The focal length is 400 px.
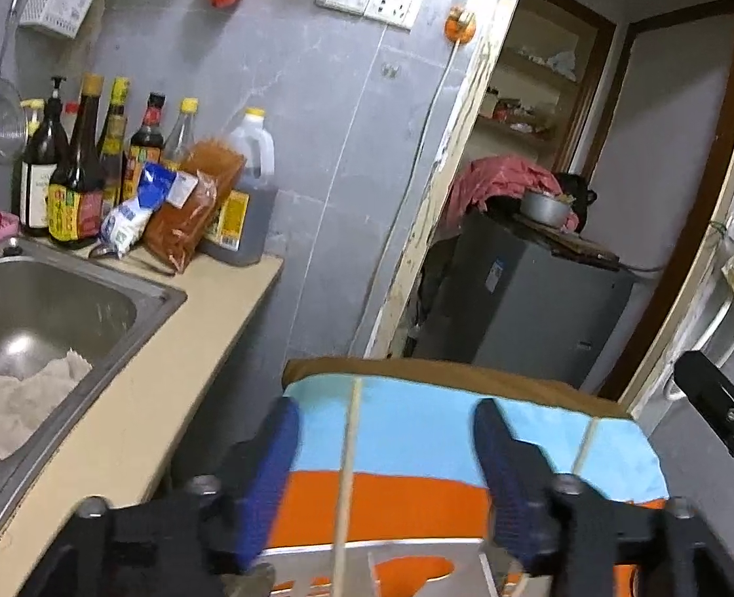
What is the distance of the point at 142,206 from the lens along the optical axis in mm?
560

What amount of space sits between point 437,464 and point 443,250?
4.756ft

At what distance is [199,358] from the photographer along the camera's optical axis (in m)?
0.411

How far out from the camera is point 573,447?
0.434 metres

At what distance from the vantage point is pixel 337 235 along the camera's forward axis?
726 mm

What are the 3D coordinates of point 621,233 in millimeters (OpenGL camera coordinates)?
(1000, 260, -1350)

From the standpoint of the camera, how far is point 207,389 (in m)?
0.386

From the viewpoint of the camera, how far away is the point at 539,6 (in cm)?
154.5

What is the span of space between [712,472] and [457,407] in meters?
0.808

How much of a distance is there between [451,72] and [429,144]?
13.7cm

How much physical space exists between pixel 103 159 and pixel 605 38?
2.232 metres

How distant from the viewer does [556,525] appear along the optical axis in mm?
66

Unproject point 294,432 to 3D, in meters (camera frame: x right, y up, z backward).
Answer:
(-0.021, -0.039, -0.112)

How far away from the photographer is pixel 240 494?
2.97 inches

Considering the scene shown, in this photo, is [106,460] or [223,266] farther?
[223,266]

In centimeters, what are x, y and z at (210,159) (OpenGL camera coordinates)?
(-24.9, 21.9, -57.6)

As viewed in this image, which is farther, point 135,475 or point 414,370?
point 414,370

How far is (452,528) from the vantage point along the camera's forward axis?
293 mm

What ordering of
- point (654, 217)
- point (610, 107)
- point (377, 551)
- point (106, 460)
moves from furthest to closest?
point (610, 107) → point (654, 217) → point (106, 460) → point (377, 551)

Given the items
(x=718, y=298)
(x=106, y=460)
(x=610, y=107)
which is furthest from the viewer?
(x=610, y=107)

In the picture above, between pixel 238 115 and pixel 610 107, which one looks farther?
pixel 610 107

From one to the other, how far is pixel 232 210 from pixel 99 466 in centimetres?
44.7

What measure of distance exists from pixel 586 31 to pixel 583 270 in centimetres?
148.0
